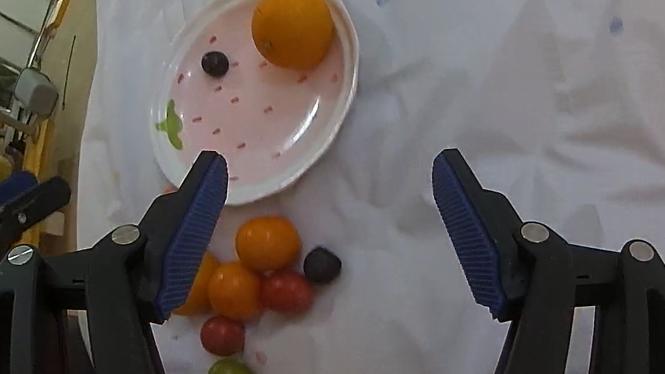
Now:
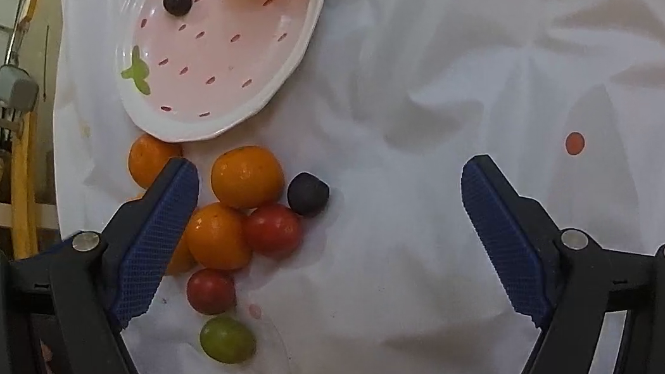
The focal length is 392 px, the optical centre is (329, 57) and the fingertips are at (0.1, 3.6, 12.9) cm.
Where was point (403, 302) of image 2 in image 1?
[395, 368]
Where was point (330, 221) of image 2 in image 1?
[338, 291]
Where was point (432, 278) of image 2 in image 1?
[423, 350]
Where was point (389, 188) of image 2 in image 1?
[395, 269]
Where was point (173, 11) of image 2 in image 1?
[211, 71]
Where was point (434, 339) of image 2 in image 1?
out of view
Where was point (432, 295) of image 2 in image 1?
[421, 365]
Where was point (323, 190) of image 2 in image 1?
[336, 264]
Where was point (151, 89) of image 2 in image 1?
[183, 144]
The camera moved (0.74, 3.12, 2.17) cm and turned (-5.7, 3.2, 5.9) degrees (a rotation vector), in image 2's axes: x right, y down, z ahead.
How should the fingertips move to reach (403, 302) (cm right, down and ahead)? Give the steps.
Same point in image 1: (395, 368)
Lens distortion: too large to triangulate
Estimated depth ~ 15.1 cm
Right of the camera ~ 3.4 cm
Down from the camera ~ 11.2 cm
From the fingertips = (right, down, depth) - fingertips = (3.4, 11.2, 15.1) - (0.1, 3.6, 12.9) = (3.3, 7.6, 2.2) cm
Would the fingertips close on that exact spot? no
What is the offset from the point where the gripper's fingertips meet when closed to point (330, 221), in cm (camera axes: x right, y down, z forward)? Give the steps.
Same point in image 1: (338, 291)
Lens distortion: too large to triangulate
Estimated depth ~ 20.2 cm
Right of the camera ~ 0.0 cm
Down from the camera ~ 9.0 cm
From the fingertips = (right, down, depth) - fingertips = (0.0, 9.0, 20.2) - (0.1, 3.6, 12.9) = (-0.1, 5.4, 7.3) cm
Would the fingertips close on that exact spot? no
